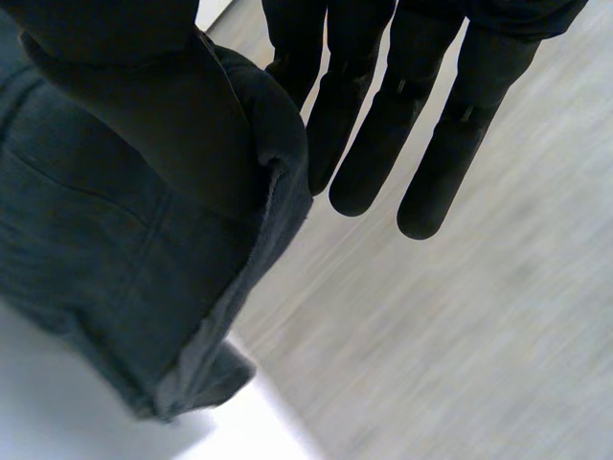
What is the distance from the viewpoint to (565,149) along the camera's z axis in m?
0.518

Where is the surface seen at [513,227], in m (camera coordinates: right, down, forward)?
(0.290, 0.001, 0.517)

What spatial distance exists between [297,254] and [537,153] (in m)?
0.384

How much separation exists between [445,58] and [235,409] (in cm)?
63.1

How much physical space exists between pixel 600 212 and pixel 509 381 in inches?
9.80

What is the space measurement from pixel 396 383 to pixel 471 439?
0.361 ft

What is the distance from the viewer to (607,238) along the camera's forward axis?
47.5cm

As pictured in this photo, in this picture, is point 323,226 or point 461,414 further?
point 323,226

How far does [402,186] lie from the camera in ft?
1.931

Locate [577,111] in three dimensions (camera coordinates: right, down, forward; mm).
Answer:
(385, -162, 525)

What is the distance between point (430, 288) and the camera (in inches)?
21.10

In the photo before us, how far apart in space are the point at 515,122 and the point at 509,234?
0.171 meters

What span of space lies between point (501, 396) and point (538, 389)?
4.4 cm

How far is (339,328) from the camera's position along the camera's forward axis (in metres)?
0.569

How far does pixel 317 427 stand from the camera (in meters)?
0.543

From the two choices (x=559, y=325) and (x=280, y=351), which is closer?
(x=559, y=325)

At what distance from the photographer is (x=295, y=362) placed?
0.579 metres

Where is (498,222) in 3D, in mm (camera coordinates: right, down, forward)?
(273, -6, 526)

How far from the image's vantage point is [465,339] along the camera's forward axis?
1.652ft

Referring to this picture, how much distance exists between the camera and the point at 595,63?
0.532 metres

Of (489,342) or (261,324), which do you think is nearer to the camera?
(489,342)
